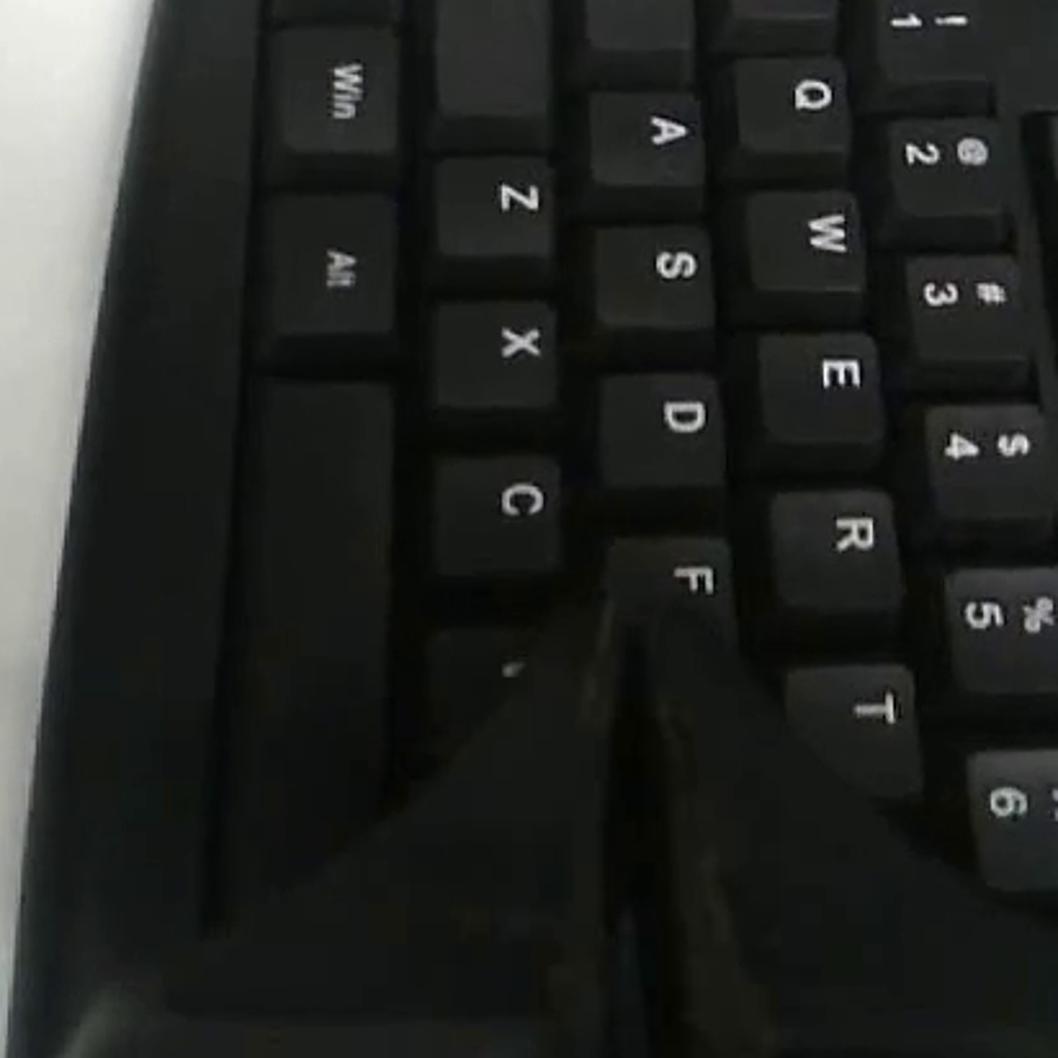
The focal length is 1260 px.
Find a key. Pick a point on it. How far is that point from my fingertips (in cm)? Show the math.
Where the fingertips would meet: pixel (630, 754), depth ≈ 12.0 cm
Key: pixel (492, 19), depth ≈ 16.3 cm
Forward = object depth - fingertip depth = 16.3 - 12.0 = 4.3 cm
Right of the fingertips ≈ -1.7 cm
Down from the fingertips ≈ -8.2 cm
Straight-line distance = √(forward² + right² + down²) = √(4.3² + (-1.7)² + (-8.2)²) = 9.4 cm
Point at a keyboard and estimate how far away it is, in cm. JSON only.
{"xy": [727, 232], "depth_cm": 15.7}
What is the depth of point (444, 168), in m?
0.16
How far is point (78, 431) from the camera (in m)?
0.16
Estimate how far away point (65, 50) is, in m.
0.18
